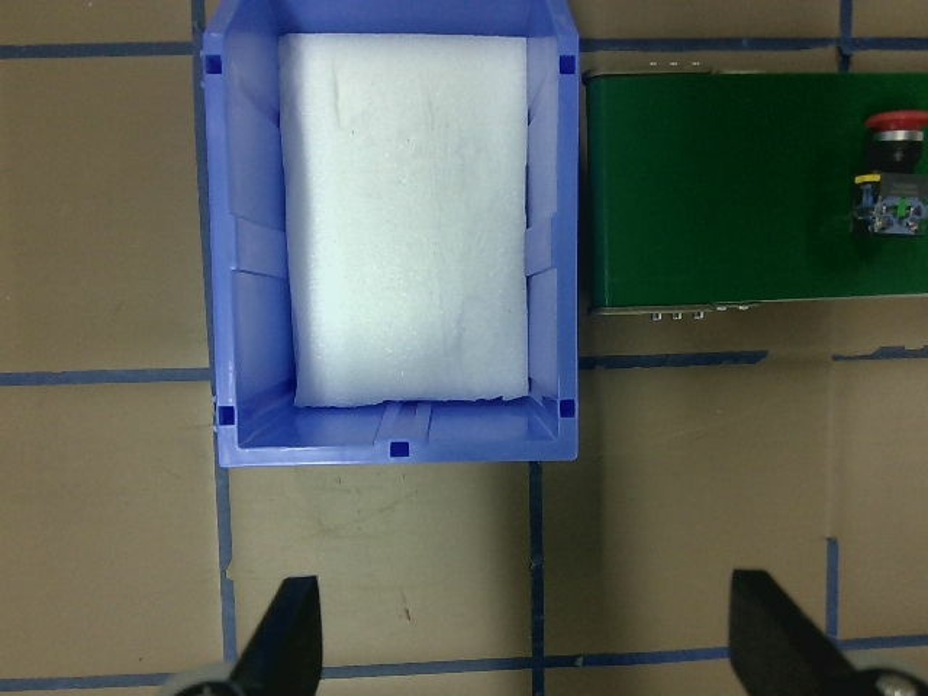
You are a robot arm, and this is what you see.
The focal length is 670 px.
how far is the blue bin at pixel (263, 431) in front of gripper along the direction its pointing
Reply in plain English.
Moving straight along its axis, the tool tip reaches the level of the blue bin after 24.6 centimetres.
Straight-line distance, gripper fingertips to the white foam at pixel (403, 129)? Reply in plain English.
The straight-line distance between the gripper tips and the white foam is 38.0 centimetres.
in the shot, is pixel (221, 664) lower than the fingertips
Yes.
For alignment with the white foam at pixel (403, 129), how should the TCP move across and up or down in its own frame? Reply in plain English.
In the end effector's frame, pointing the fingers straight at the white foam at pixel (403, 129) calls for a shift of 6.0 centimetres to the left and 17.6 centimetres up.
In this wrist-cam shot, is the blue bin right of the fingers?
no
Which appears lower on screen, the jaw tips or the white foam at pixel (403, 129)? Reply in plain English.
The jaw tips are lower in the picture.
